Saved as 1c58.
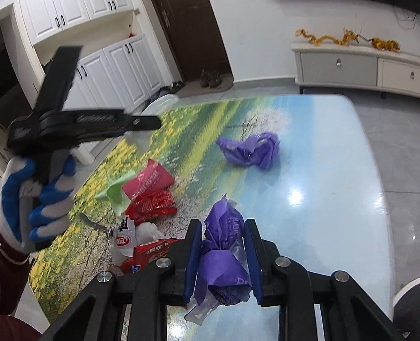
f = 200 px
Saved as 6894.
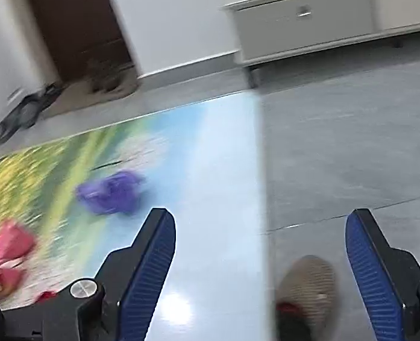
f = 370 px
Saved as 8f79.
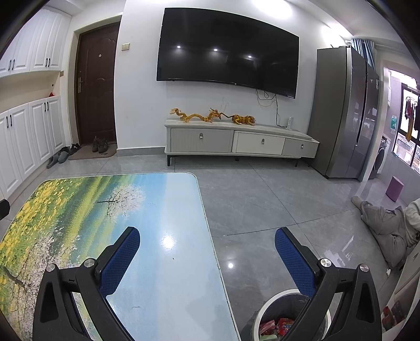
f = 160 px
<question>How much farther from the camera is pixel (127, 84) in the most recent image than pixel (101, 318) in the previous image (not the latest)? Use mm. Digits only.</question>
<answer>1223</answer>
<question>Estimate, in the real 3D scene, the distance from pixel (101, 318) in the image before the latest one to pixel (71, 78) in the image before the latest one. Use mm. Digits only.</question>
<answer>3046</answer>
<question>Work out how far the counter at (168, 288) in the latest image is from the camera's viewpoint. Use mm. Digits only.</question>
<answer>187</answer>
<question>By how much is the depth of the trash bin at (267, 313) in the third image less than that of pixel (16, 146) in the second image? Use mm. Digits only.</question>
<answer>1792</answer>
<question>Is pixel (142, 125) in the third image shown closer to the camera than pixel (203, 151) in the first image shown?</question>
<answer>nope</answer>
